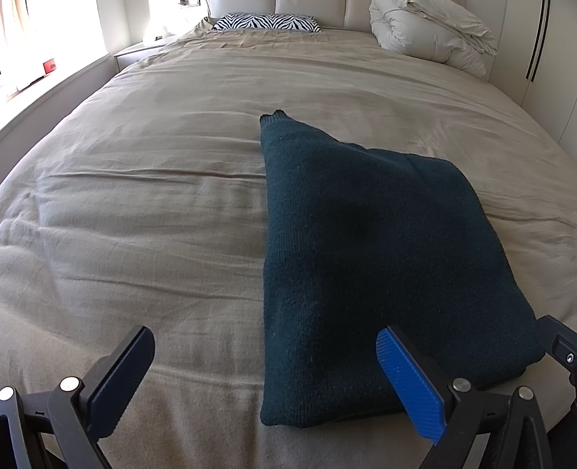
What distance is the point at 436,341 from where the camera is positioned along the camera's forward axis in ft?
0.485

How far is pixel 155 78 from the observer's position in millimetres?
519

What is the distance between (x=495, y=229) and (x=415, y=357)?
278 mm

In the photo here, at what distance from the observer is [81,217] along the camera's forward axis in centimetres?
21.9

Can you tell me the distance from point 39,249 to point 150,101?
34.4cm

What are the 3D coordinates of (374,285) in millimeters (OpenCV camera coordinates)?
(55, 31, 163)

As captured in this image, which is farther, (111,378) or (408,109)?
(408,109)

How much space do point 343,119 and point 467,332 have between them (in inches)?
13.55

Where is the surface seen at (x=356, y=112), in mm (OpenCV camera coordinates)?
(118, -205, 413)

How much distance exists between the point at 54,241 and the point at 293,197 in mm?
242

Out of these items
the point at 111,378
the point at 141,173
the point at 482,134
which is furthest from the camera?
the point at 482,134

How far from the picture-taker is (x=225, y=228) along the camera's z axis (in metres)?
0.227

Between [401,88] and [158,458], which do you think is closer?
[158,458]

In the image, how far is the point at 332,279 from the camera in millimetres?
157

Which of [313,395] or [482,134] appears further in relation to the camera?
[482,134]

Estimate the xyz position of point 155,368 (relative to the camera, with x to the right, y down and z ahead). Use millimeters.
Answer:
(-87, 89, 147)

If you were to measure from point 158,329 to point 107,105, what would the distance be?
500 millimetres

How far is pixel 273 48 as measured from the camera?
788mm

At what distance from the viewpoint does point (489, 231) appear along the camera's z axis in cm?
20.1

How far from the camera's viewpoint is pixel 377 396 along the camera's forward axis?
12.1cm

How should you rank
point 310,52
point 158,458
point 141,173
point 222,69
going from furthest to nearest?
point 310,52
point 222,69
point 141,173
point 158,458

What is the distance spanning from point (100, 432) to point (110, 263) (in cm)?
17.6

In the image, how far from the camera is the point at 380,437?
127 mm
